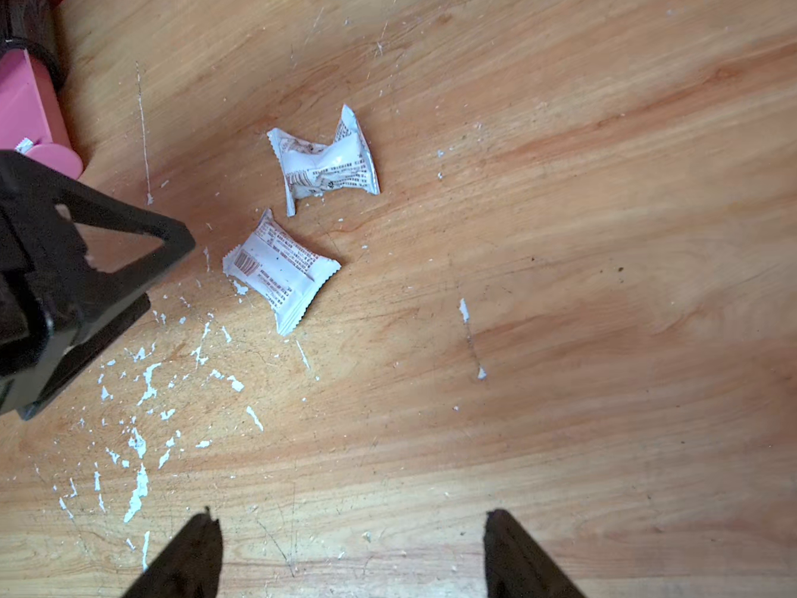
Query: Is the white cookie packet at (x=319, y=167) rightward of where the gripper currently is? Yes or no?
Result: no
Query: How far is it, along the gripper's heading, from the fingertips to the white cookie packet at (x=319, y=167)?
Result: ~0.197 meters
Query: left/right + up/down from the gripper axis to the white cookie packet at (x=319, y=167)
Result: 0.021 meters to the left and 0.049 meters up
